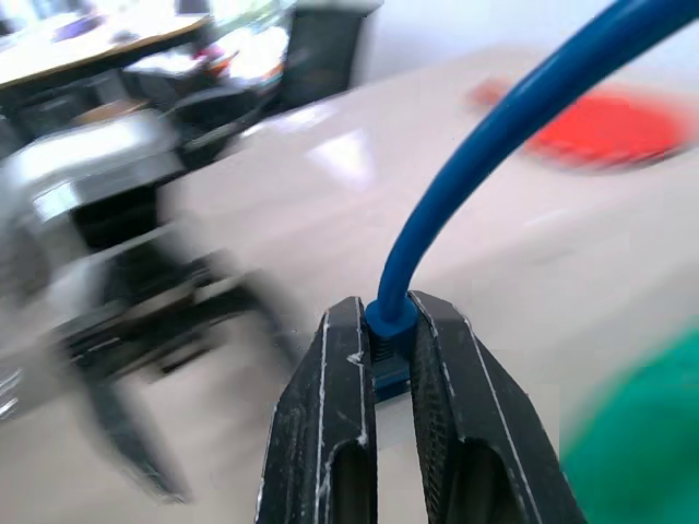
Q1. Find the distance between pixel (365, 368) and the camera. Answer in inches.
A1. 2.7

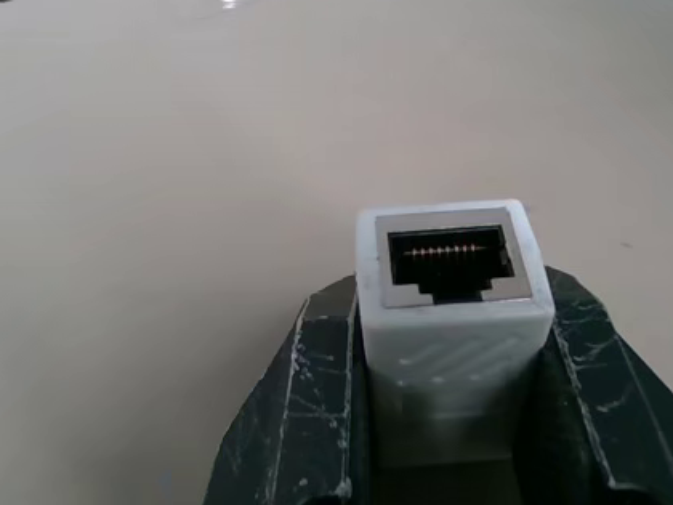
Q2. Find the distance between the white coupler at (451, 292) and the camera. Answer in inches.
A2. 2.8

